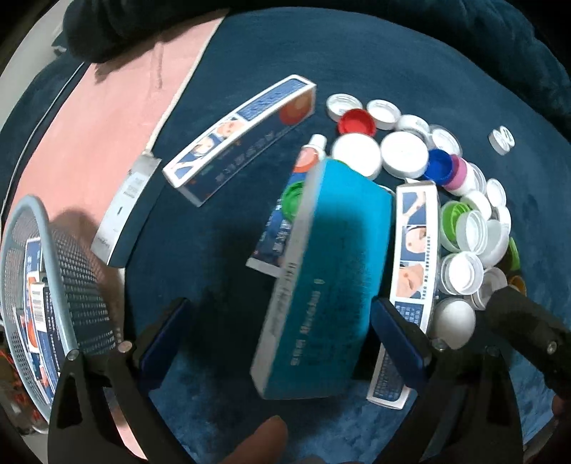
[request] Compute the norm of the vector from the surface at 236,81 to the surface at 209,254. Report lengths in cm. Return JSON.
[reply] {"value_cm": 18.6}
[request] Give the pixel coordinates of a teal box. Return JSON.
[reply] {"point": [321, 278]}
